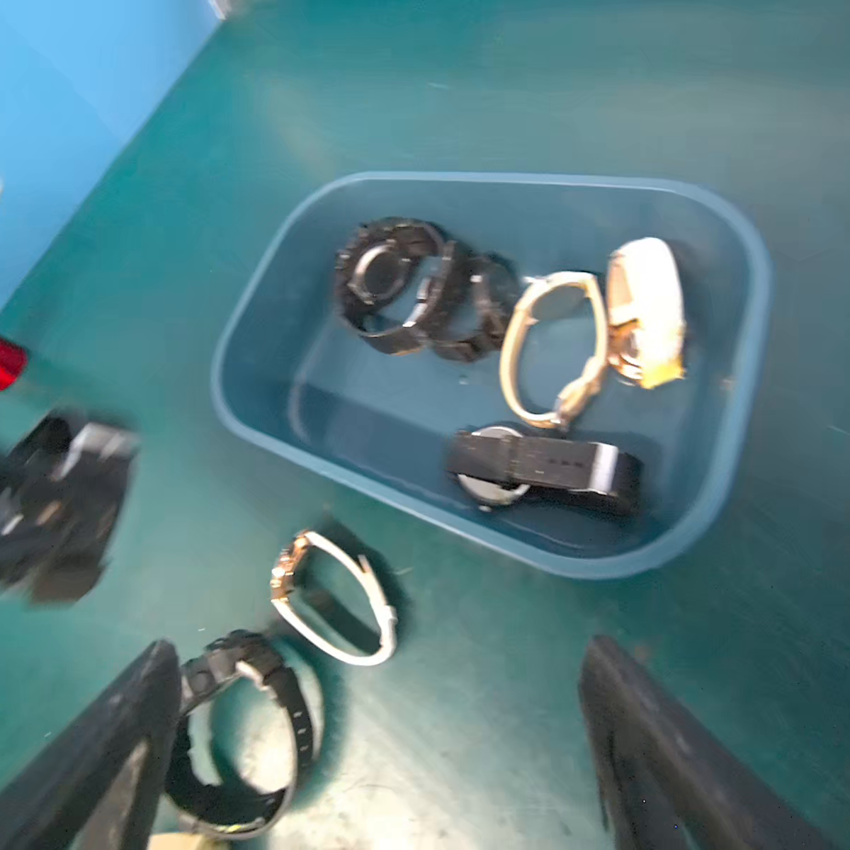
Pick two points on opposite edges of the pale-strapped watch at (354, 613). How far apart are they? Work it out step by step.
True span: about 7.2 cm
Edge pixels: (281, 551), (394, 648)
Span in the image = sqrt((394 - 281)^2 + (648 - 551)^2) = 149 px
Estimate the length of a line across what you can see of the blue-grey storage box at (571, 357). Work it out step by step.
True span: about 24.3 cm
Edge pixels: (277, 233), (744, 430)
Span in the image = sqrt((744 - 277)^2 + (430 - 233)^2) = 507 px
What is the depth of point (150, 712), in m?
0.09
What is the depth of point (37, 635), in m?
0.33
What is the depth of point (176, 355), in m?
0.39
